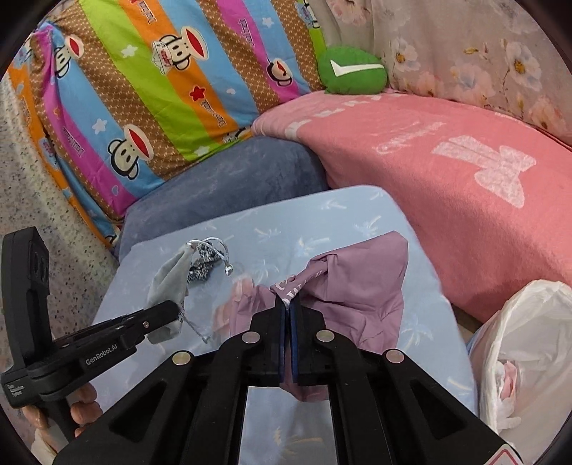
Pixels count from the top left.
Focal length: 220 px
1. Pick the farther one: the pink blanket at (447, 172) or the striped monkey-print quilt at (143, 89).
striped monkey-print quilt
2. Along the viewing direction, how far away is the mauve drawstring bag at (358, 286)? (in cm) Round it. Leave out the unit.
13
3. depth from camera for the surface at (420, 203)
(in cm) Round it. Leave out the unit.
34
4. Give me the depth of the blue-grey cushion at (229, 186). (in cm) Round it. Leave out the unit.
63
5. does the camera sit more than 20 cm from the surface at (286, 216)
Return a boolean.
True
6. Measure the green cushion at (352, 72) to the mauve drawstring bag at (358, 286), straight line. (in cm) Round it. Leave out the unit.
113
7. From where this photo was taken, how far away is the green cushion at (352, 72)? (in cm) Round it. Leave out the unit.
82
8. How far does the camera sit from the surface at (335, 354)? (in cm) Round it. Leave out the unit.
7
